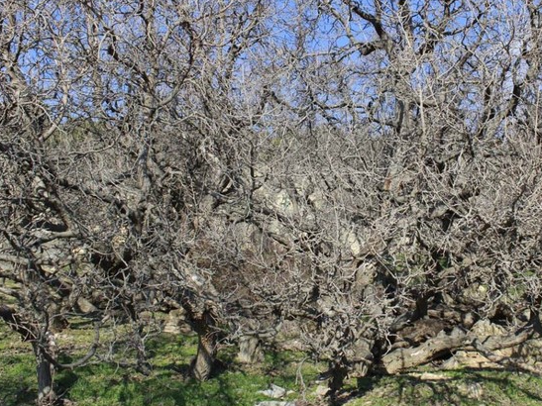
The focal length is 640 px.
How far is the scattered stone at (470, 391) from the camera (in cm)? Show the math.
Edges: (457, 390), (483, 390)
True size ≈ 34.8 cm
Size in pixels = 483 - 457 = 26 px
Depth = focal length · true size / size in pixels = 640 · 34.8 / 26 = 856.6 cm
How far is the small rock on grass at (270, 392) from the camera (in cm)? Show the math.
Edges: (257, 393), (287, 391)
True size ≈ 38.4 cm
Size in pixels = √((287 - 257)² + (393 - 391)²) = 30 px
Depth = focal length · true size / size in pixels = 640 · 38.4 / 30 = 819.2 cm
